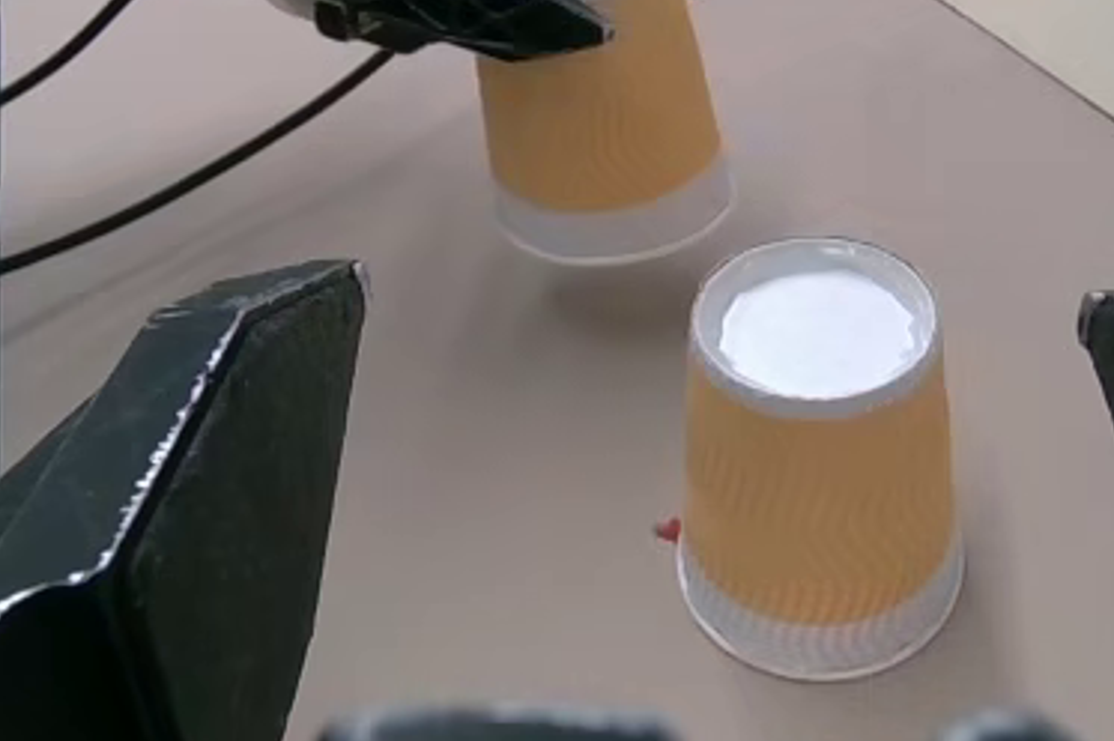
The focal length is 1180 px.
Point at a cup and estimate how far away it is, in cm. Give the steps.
Position in the image: (819, 551)
Edge pixels: (821, 240), (821, 679)
Size in pixels = 679 - 240 = 439 px
Real size ≈ 10.1 cm
Depth = focal length × real size / size in pixels = 1180 × 10.1 / 439 = 27.1 cm
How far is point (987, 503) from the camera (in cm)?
30.3
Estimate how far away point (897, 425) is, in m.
0.244
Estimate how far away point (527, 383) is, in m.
0.357
